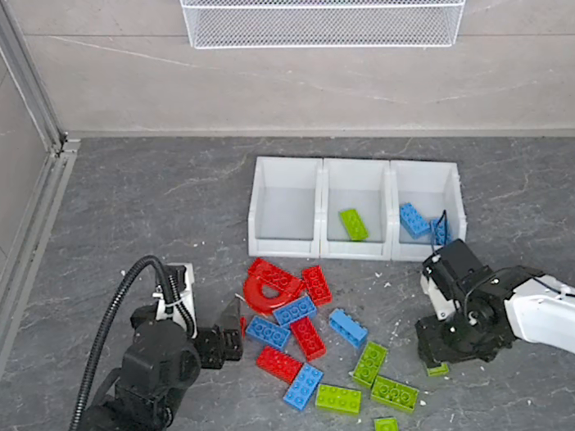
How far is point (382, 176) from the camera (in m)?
1.086
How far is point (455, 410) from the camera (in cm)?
87.7
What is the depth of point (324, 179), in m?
1.064
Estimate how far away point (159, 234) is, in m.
1.082
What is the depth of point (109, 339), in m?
0.583
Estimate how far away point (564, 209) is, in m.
1.118
